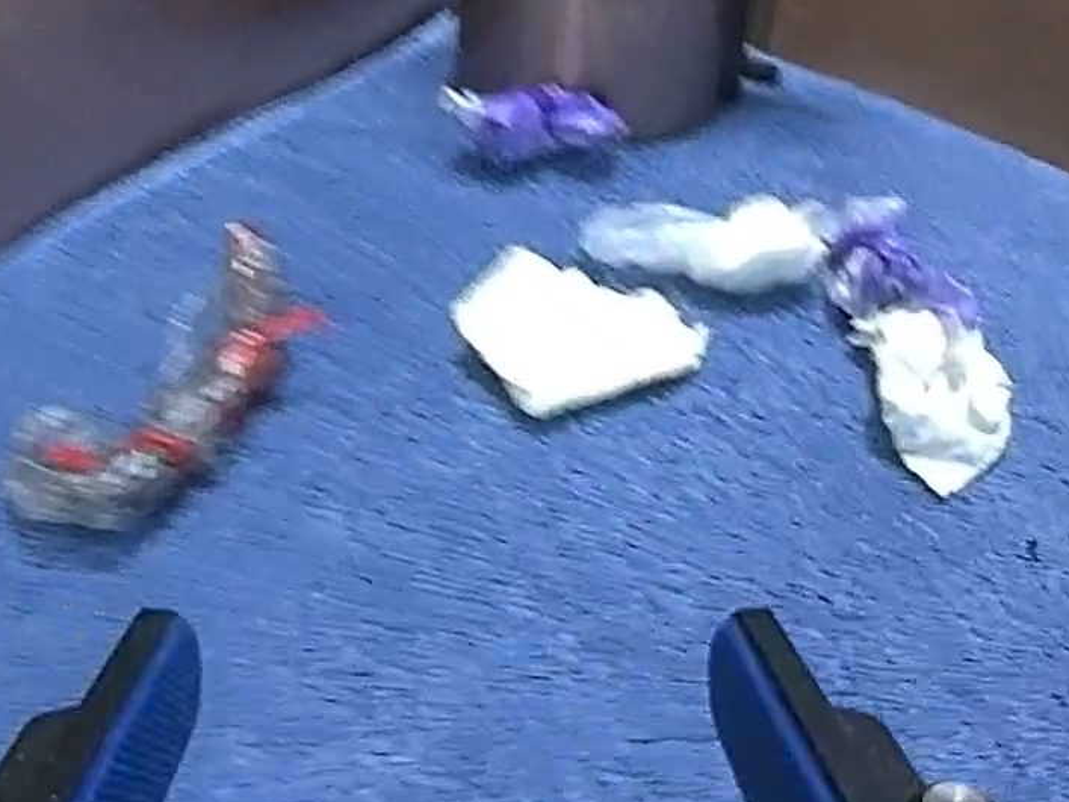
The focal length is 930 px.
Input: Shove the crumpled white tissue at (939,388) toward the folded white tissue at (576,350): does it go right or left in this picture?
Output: Left.
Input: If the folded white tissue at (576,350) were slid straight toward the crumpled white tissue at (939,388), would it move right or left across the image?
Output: Right.
